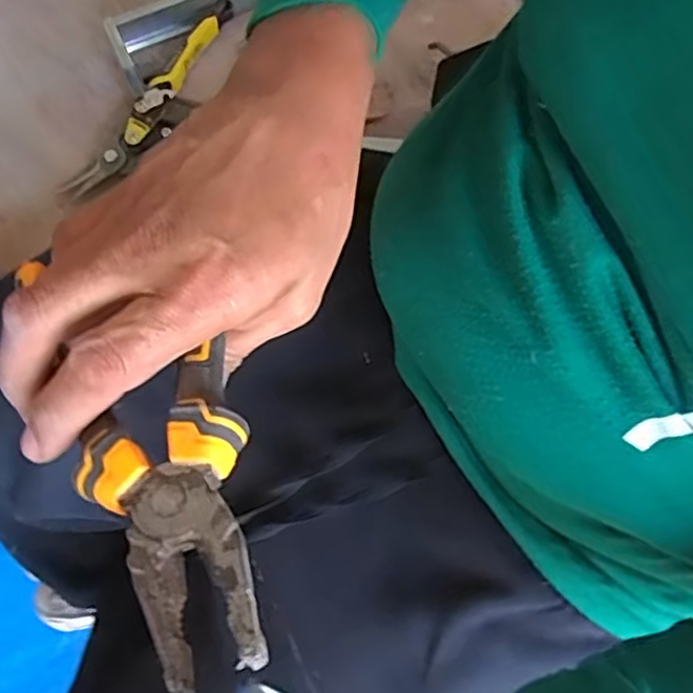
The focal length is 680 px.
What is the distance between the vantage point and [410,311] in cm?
36.1

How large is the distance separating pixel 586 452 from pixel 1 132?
0.536m

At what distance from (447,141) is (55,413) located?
0.238m

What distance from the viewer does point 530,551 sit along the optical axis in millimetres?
406

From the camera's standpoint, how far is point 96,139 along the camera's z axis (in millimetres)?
582

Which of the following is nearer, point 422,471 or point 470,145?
point 470,145

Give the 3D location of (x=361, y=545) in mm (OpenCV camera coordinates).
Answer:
(6, 118, 421)

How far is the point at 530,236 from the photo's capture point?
29.8 centimetres

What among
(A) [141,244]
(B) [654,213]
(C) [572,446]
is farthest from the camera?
(C) [572,446]

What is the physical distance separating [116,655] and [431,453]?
26.2cm

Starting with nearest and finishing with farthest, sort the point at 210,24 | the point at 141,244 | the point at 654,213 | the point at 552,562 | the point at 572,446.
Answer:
the point at 141,244, the point at 654,213, the point at 572,446, the point at 552,562, the point at 210,24

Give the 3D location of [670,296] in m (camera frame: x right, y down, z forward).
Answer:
(0.111, -0.019, 0.266)

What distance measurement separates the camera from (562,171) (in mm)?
293

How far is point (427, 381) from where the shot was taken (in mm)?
376

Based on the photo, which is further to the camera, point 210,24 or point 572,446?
point 210,24

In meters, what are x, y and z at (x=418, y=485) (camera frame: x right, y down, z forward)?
(0.038, 0.079, 0.409)

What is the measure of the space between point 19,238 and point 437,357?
15.95 inches

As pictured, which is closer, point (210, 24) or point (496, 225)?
point (496, 225)

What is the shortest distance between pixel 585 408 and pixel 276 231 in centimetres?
15.1

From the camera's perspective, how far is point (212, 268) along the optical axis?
22.6 centimetres

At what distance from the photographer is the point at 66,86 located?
59.6cm

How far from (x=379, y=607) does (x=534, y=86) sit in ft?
0.961

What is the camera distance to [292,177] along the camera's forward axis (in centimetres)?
24.8
